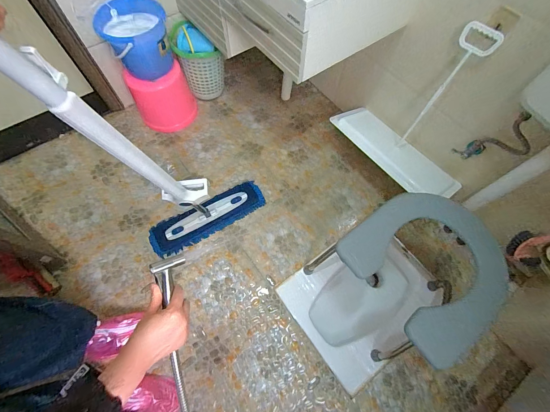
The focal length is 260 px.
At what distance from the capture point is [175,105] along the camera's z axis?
123.4cm

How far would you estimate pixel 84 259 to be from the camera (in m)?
1.03

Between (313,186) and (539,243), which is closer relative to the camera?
(539,243)

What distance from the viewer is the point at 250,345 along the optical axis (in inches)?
36.37

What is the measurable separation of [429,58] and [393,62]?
13.3cm

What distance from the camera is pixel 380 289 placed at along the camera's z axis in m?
1.14

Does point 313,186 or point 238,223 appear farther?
point 313,186

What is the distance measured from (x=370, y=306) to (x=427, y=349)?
1.766ft

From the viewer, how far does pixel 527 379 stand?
2.482 feet

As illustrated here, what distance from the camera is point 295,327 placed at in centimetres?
95.0

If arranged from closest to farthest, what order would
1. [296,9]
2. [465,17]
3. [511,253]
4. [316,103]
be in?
1. [465,17]
2. [511,253]
3. [296,9]
4. [316,103]

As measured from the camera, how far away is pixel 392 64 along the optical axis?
1.04 m

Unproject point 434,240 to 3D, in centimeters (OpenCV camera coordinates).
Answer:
(66.9, 14.4, 110.2)

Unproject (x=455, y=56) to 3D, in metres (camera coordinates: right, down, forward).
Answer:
(0.586, -0.484, 0.852)

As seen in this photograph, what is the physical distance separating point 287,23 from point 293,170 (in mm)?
606

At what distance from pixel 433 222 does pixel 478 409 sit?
633mm

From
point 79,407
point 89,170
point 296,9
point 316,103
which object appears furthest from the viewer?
point 316,103

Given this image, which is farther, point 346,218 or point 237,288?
point 346,218

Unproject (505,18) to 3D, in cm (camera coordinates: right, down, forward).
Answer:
(62.4, -51.0, 71.4)

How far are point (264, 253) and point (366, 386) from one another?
573mm

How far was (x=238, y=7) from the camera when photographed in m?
1.00

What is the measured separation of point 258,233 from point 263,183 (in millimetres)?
244

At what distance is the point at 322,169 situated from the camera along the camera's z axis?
1.25 meters
